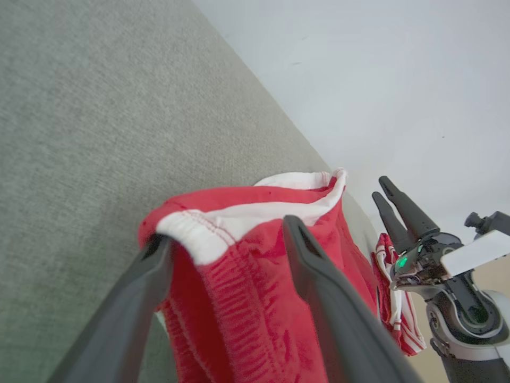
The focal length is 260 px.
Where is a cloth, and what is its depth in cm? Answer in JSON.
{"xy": [396, 307], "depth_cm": 37.6}
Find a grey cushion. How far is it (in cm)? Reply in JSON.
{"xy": [79, 108], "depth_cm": 11.7}
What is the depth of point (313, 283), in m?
0.073
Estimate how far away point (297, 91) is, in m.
0.554
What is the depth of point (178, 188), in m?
0.148
